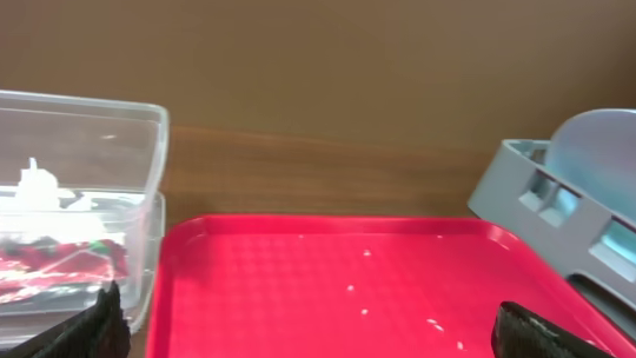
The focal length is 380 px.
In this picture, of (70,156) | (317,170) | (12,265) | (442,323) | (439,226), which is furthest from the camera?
(317,170)

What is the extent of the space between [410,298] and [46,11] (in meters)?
0.545

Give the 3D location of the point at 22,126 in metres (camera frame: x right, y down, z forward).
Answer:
(-0.269, -0.048, 0.341)

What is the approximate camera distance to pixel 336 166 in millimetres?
572

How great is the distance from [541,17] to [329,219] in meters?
0.526

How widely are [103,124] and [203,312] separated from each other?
20.4cm

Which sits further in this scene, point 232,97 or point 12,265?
point 232,97

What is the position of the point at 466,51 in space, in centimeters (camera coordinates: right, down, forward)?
(24.7, -21.2, 64.1)

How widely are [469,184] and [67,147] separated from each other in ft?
1.788

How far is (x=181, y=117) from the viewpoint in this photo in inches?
22.75

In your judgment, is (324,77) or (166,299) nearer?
(166,299)

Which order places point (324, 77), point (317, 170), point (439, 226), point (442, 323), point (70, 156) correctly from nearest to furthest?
point (442, 323), point (70, 156), point (439, 226), point (317, 170), point (324, 77)

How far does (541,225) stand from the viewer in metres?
0.444

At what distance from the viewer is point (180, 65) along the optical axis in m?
0.541

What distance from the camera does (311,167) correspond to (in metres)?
0.552

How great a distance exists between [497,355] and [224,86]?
54.3cm

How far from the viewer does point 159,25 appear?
1.667ft

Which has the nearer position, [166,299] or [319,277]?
[166,299]

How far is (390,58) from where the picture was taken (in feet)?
2.015

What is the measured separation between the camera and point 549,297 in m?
0.398

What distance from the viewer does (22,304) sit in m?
0.260

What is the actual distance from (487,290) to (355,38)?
397 millimetres

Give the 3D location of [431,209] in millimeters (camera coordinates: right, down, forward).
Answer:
(153, 41, 519)
